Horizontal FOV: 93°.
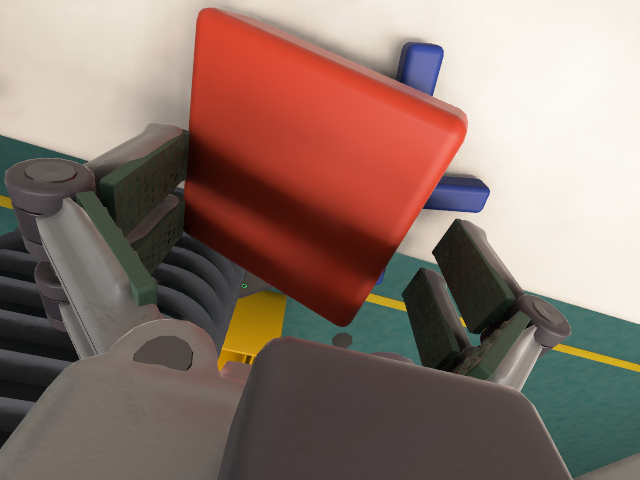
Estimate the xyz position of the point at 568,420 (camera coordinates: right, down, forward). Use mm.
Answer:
(1644, 1194, 2004)

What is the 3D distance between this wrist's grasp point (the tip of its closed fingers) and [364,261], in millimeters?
38

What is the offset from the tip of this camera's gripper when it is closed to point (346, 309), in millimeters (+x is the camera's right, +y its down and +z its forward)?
(13, 34, -17)

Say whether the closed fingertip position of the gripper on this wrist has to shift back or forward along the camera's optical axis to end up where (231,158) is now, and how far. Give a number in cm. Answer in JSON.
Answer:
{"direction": "back", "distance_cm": 2.6}

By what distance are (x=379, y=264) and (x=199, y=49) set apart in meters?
0.091

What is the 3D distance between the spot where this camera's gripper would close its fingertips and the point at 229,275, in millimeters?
391

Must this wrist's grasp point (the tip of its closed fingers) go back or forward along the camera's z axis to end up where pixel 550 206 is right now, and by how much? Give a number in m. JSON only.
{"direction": "forward", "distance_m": 0.024}

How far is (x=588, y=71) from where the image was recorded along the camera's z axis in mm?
123

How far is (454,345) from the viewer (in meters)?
0.113

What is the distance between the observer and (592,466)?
8.096ft

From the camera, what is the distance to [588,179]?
0.494 feet

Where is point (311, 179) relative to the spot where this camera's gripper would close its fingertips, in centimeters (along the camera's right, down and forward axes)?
(0.0, -1.4, -3.6)

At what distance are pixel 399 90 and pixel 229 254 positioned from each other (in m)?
0.092

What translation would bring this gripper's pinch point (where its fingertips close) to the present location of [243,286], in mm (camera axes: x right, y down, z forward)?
(-239, 153, 822)

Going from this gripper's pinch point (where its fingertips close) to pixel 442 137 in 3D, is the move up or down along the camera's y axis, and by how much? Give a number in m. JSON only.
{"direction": "up", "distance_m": 0.020}

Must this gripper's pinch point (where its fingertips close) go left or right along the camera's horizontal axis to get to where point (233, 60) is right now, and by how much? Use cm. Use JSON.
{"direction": "left", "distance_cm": 2.4}

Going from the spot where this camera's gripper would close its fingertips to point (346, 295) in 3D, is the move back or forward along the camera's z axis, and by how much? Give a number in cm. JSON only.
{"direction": "back", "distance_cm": 2.0}

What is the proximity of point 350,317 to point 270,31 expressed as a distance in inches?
4.04

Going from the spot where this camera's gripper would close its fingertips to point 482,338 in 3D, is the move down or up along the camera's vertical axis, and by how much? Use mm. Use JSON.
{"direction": "down", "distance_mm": 40}

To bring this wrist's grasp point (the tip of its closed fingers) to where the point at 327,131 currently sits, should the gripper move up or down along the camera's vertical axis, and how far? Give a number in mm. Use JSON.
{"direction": "up", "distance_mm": 26}
